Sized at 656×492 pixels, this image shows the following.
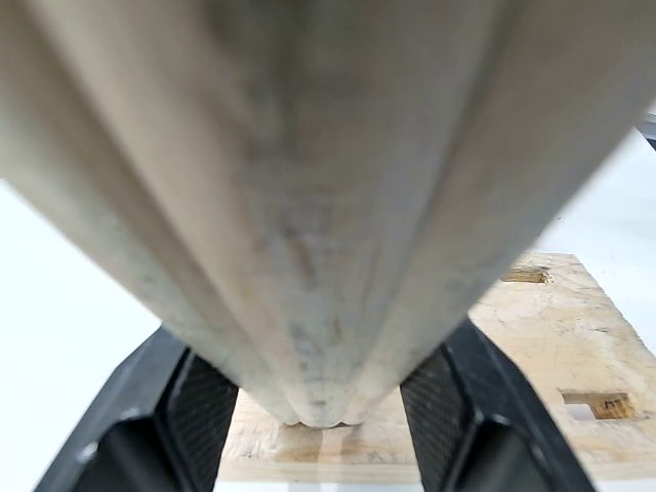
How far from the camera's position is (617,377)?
0.115 m

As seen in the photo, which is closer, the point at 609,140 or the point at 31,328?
the point at 609,140

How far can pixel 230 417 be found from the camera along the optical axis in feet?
0.240

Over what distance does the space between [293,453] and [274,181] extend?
9.2 centimetres

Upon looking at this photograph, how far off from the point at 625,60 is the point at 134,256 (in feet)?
0.191

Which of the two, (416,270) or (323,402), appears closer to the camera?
(416,270)

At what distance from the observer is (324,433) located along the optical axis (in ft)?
0.318

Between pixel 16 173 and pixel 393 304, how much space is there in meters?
0.051

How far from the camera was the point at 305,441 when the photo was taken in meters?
0.096

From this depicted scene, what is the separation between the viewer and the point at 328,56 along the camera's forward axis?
0.027 metres

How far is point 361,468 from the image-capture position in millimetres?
95

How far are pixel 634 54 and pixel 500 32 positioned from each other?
0.014 m

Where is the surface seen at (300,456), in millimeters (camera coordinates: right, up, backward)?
(-8, -60, -96)

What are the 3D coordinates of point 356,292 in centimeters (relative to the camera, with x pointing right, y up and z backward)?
(0.5, -0.5, -4.9)

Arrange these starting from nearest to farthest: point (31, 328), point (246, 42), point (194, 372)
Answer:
1. point (246, 42)
2. point (194, 372)
3. point (31, 328)

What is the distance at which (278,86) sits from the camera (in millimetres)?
28

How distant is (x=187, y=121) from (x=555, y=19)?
35 millimetres

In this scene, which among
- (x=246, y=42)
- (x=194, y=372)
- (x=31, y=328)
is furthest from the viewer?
(x=31, y=328)

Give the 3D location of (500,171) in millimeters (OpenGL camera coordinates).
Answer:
(20, 10, -36)

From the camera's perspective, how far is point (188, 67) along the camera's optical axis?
27 millimetres

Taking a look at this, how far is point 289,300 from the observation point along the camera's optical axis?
0.163ft
